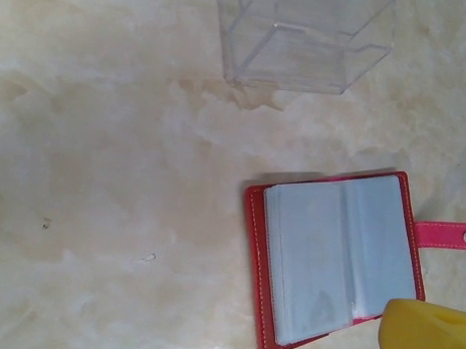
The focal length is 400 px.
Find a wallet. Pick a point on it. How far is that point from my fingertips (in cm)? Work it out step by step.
Where the fingertips would meet: at (183, 316), depth ≈ 9.4 cm
Wallet: at (334, 242), depth ≈ 26.1 cm
Ahead = object depth - fingertip depth = 26.1 - 9.4 = 16.7 cm
Right of the fingertips ≈ 10.2 cm
Down from the fingertips ≈ 1.2 cm
Distance = sqrt(ahead^2 + right^2 + down^2) = sqrt(16.7^2 + 10.2^2 + 1.2^2) = 19.6 cm
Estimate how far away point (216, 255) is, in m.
0.232
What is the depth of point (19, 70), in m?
0.191
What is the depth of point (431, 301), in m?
0.323
